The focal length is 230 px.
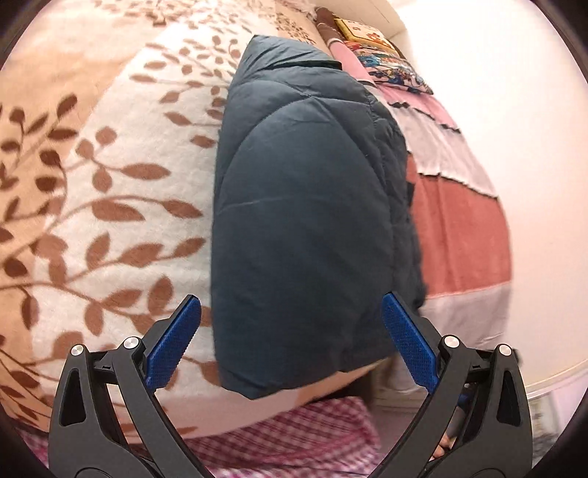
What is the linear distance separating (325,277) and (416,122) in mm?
891

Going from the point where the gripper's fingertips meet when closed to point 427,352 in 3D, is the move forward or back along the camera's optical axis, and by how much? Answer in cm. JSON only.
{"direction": "back", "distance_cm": 6.8}

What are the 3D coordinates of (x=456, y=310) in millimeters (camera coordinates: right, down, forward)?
(473, 211, 478)

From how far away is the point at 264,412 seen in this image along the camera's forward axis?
182mm

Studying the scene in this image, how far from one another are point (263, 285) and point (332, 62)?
234 mm

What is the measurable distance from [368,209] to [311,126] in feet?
0.256

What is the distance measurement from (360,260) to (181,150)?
0.200 m

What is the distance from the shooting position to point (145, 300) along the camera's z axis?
0.144m

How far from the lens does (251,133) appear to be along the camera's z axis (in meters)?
0.167

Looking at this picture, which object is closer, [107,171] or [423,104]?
[107,171]

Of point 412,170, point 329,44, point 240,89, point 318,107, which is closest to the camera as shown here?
point 318,107

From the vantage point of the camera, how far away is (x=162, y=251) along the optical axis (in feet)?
0.545

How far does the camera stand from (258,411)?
0.177 m

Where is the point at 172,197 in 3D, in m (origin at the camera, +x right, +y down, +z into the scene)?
(-0.107, -0.035, 0.185)

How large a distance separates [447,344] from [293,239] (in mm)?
106

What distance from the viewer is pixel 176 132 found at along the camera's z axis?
0.663 ft

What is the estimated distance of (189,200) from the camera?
19.6 cm

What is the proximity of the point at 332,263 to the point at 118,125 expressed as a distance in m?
0.238

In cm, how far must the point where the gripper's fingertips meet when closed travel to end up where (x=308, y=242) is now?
3.5

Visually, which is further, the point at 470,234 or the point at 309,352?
the point at 470,234

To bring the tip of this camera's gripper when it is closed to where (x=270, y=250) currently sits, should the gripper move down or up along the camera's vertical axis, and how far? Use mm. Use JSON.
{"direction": "up", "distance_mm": 25}

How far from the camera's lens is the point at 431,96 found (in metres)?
0.865

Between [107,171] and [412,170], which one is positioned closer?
[107,171]

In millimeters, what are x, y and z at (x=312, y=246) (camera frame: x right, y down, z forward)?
(15, 7, 142)

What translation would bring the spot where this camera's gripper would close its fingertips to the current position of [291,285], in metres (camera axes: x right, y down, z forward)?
(0.002, -0.004, 0.010)

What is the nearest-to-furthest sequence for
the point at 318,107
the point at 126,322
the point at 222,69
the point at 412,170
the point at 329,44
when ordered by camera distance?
the point at 126,322 → the point at 318,107 → the point at 222,69 → the point at 412,170 → the point at 329,44

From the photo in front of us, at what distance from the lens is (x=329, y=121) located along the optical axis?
164mm
